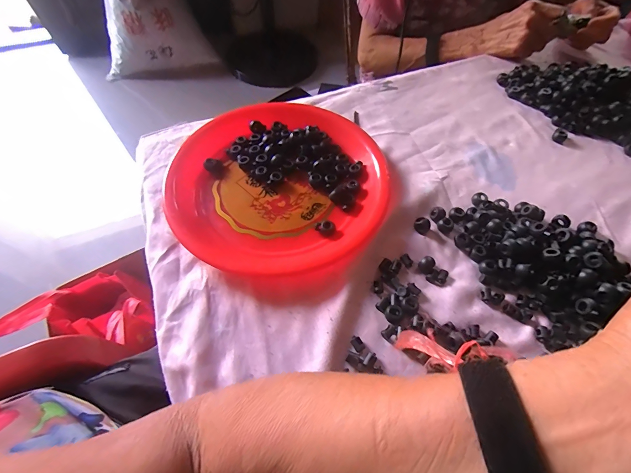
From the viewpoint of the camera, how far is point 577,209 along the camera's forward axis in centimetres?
37.9

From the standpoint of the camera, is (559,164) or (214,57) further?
(214,57)

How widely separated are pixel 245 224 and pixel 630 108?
0.549 m

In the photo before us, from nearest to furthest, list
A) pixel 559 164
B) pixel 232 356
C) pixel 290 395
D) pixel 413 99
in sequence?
pixel 290 395
pixel 232 356
pixel 559 164
pixel 413 99

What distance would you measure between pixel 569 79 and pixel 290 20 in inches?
44.53

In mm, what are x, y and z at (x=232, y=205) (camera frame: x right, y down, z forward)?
(-99, -36, 370)

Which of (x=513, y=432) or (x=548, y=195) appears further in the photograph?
(x=548, y=195)

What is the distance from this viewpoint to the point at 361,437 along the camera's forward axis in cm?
14.9

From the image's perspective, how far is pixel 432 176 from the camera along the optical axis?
39.8cm

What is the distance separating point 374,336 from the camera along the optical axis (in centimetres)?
29.8

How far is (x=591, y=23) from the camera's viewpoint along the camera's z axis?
1.631ft

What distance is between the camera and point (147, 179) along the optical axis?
38.9cm

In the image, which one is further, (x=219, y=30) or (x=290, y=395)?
(x=219, y=30)

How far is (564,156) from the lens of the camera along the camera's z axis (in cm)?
42.5

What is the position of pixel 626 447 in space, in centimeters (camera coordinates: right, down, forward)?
(11.2, 7.6, 11.2)

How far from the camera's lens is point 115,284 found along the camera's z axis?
67.9 centimetres

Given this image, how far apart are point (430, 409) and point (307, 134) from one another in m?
0.347

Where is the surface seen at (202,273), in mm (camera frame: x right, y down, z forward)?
(-119, 39, 328)

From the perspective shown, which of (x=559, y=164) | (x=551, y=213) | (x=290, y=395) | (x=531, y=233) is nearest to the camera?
(x=290, y=395)

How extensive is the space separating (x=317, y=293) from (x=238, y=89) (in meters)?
1.302

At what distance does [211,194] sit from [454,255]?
0.292 meters

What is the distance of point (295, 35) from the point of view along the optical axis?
4.364 feet

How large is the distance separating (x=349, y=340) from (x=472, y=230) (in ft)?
0.615
